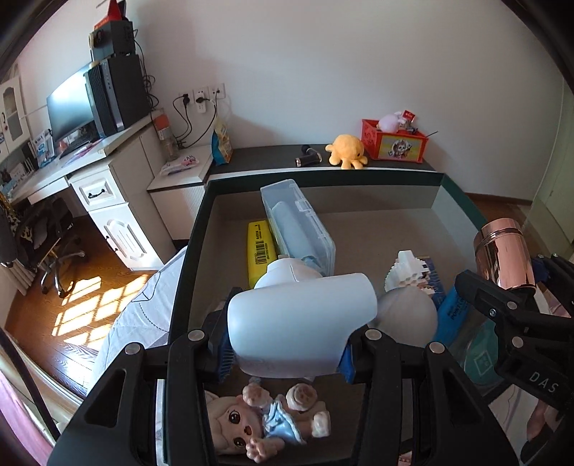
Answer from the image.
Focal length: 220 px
Depth estimate for the point at (303, 318), please.
A: 7 centimeters B: 26 centimeters C: 14 centimeters
-> A
I'd like the distance from the camera to the point at (417, 186).
A: 23 centimeters B: 32 centimeters
-> A
Is the point at (180, 152) farther from the camera than the point at (233, 310)?
A: No B: Yes
-> B
Of the point at (320, 343) and the point at (320, 154), which one is farther from the camera?
A: the point at (320, 343) B: the point at (320, 154)
-> B
Let me know the depth of the point at (234, 226).
A: 87 centimeters B: 23 centimeters C: 45 centimeters D: 12 centimeters
-> B
